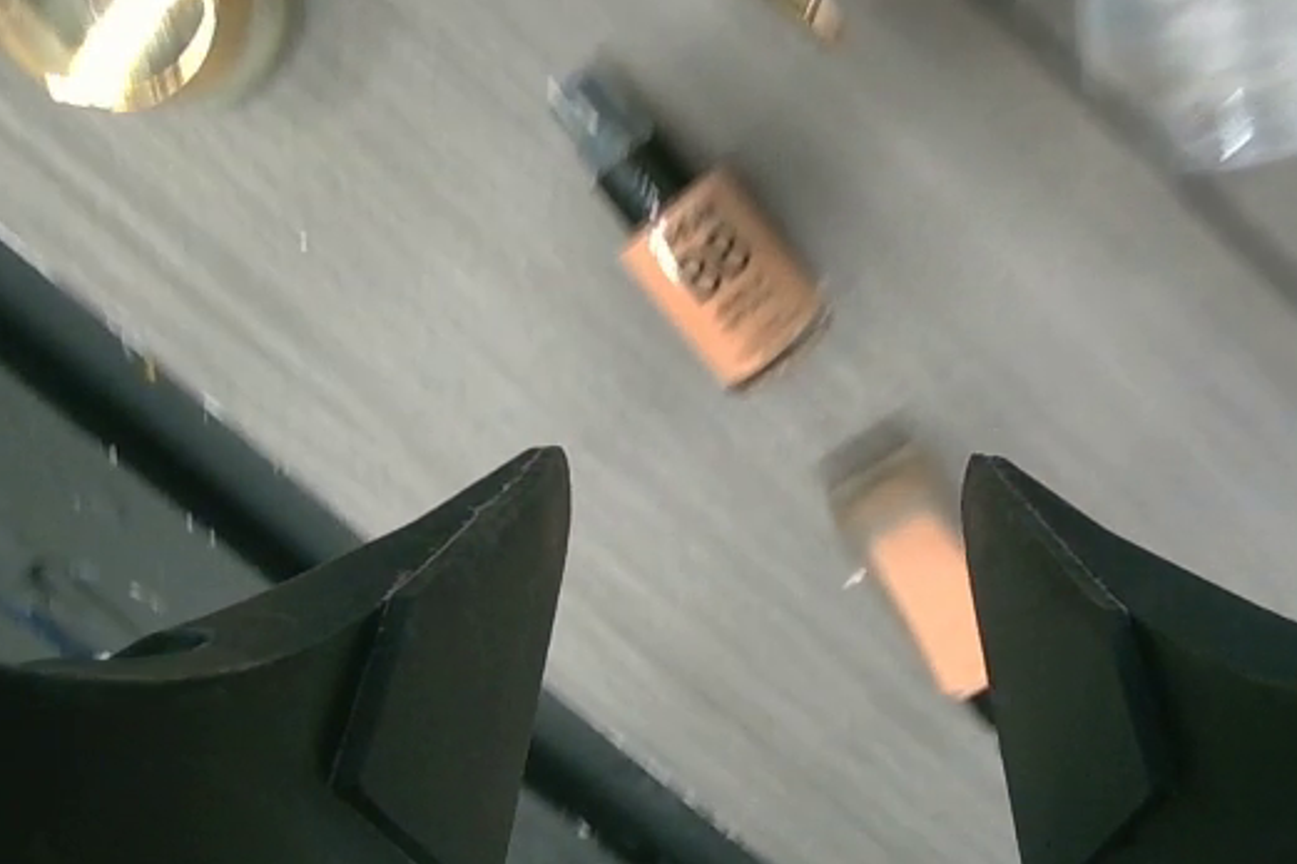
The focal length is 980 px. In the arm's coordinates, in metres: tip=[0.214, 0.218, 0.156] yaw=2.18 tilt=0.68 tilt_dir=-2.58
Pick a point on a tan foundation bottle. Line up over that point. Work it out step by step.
Tan foundation bottle: pixel (708, 257)
Spot straight below the gripper: (753, 339)
Offset right in the picture ≈ -0.012 m
Offset up in the picture ≈ 0.022 m
Picture right, in the arm's axes = (cos(yaw), sin(yaw)) = (cos(2.18), sin(2.18)) = (-0.572, 0.820)
Picture up, in the arm's axes = (-sin(yaw), cos(yaw)) = (-0.820, -0.572)
Move = offset right · picture right + offset up · picture up = -0.012 · (-0.572, 0.820) + 0.022 · (-0.820, -0.572) = (-0.011, -0.022) m
Target = tip + move = (0.214, 0.218) + (-0.011, -0.022) = (0.203, 0.196) m
Distance to move = √((-0.011)² + (-0.022)²) = 0.025 m
Lined up to begin with (within 0.02 m)? 0.025 ≥ 0.02, so no
